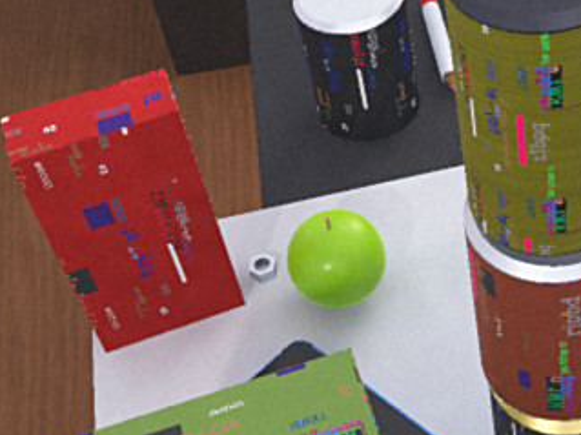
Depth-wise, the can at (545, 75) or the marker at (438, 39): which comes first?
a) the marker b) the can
b
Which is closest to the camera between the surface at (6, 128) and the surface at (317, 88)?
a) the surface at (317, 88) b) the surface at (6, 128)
b
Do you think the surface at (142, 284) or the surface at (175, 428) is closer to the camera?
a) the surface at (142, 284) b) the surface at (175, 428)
b
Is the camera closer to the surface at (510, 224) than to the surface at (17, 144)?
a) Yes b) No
a
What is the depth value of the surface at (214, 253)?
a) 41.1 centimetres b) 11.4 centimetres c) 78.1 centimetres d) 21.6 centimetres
c
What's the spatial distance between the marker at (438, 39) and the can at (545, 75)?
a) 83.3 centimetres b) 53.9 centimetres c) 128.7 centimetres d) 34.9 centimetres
b
